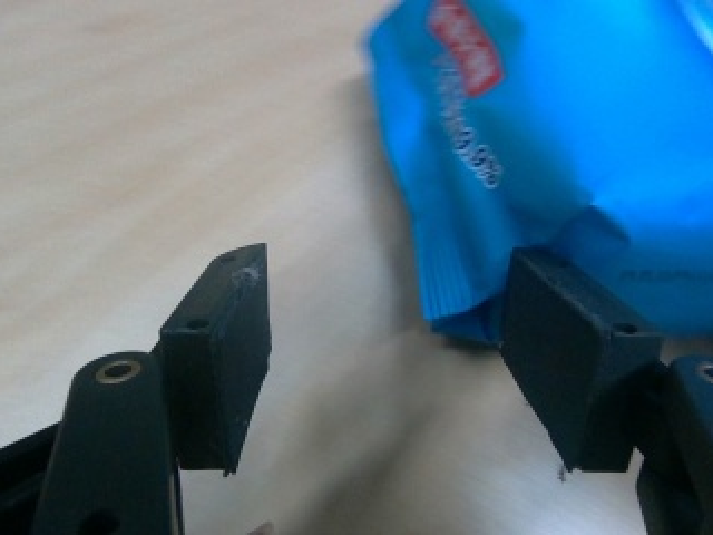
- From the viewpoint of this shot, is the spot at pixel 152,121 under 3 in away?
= no
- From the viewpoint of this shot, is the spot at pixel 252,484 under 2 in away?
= no
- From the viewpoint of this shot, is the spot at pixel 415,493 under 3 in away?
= no
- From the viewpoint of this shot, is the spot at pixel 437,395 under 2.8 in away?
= no
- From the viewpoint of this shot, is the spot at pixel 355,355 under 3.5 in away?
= no
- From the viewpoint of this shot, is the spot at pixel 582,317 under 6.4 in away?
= yes
